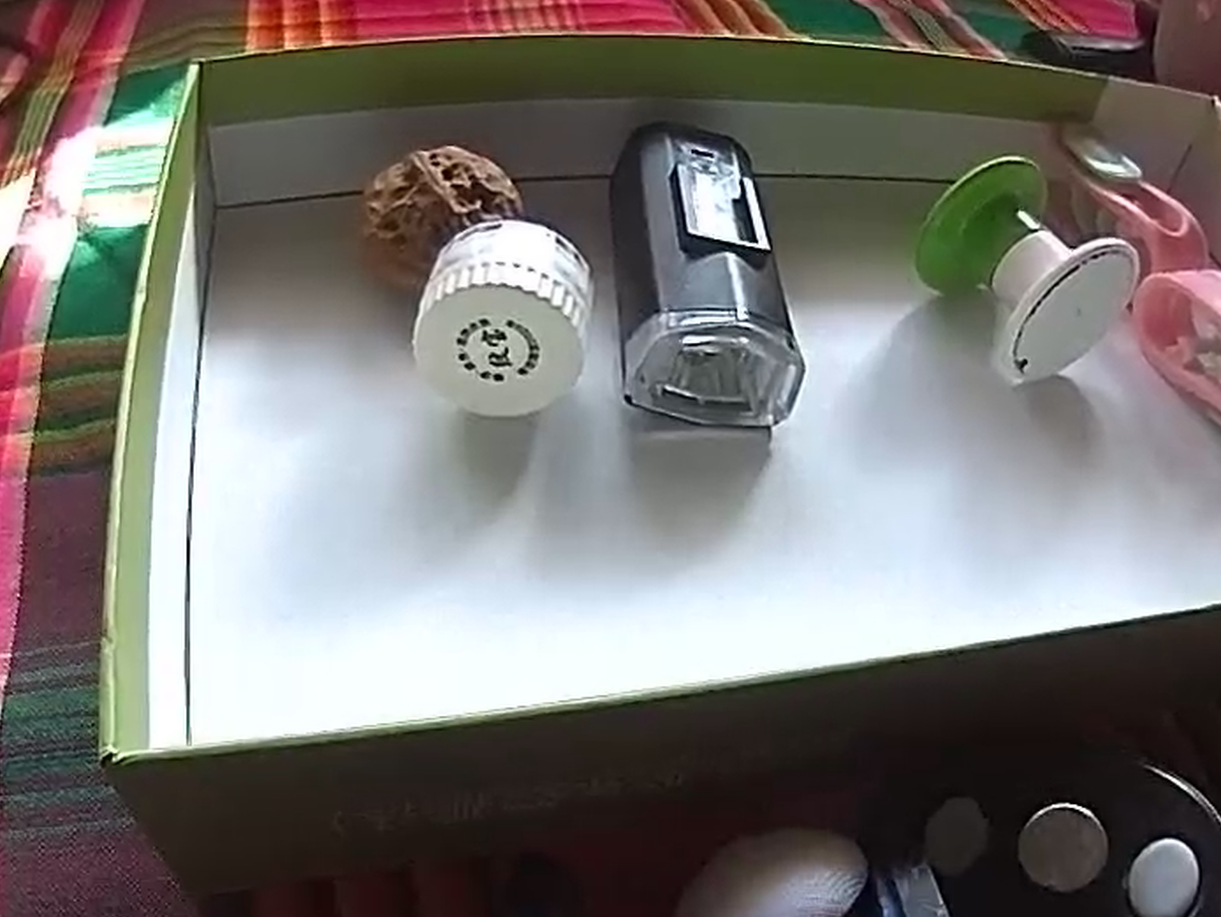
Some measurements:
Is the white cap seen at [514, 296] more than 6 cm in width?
no
